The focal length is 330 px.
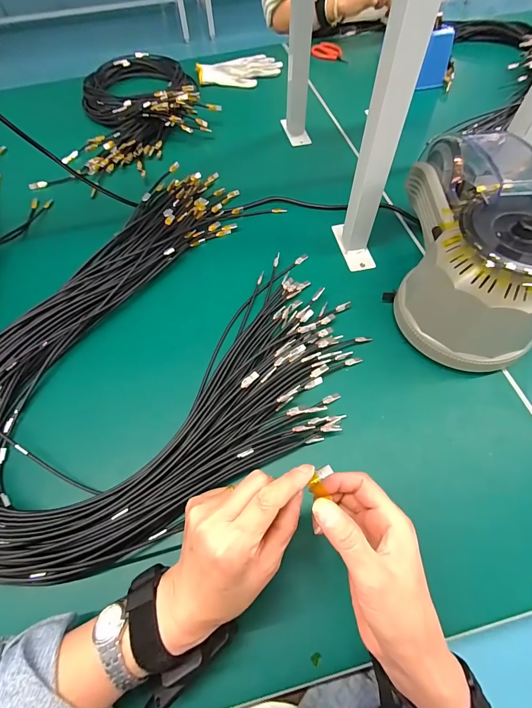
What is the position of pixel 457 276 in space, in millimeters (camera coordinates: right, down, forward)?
(191, -77, 333)

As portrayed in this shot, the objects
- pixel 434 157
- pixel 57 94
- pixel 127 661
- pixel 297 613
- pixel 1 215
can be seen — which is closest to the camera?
pixel 127 661

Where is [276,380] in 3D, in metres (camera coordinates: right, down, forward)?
(0.012, 0.030, 0.381)

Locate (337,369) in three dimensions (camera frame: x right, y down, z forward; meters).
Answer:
(0.087, 0.019, 0.408)

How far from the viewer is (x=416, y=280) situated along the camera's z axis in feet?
1.369

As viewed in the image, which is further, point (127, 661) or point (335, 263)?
point (335, 263)

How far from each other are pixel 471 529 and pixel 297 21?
752 mm

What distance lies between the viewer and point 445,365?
400 millimetres

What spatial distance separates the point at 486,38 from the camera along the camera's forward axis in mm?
837

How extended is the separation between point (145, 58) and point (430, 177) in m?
0.843

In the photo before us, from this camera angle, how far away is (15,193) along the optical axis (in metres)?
0.651

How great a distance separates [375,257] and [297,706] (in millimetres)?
528

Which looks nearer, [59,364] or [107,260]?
[59,364]

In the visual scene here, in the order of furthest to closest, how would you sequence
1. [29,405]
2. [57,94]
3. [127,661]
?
[57,94], [29,405], [127,661]

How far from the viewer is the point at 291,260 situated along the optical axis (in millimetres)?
500

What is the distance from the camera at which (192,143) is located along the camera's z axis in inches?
25.88

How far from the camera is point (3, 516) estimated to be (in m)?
0.315

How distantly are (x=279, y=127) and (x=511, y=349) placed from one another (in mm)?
606

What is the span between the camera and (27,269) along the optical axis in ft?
1.779

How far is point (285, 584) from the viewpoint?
0.302 meters

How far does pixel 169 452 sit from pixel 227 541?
15.9cm

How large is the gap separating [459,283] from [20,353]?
19.82 inches

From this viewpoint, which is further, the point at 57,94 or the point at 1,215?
the point at 57,94
